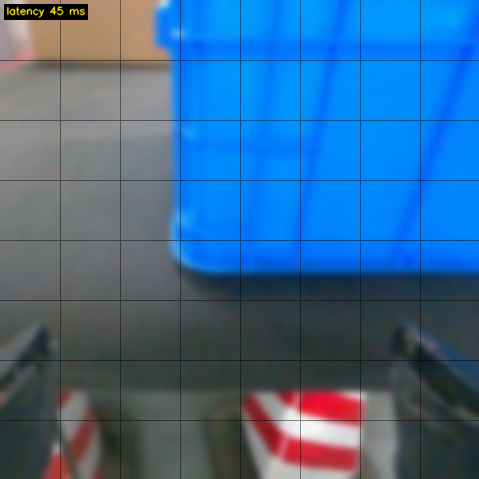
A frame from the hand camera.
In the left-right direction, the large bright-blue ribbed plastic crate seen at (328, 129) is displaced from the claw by 6.2 centimeters to the right.
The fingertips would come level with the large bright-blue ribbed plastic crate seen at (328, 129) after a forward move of 12.7 centimeters.
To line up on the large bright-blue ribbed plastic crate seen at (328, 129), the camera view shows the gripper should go up.
